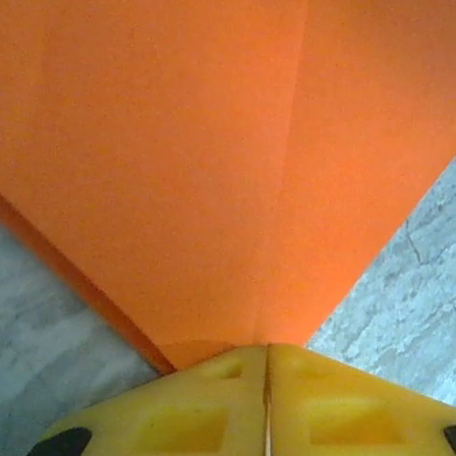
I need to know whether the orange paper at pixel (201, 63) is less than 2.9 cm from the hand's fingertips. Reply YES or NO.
NO.
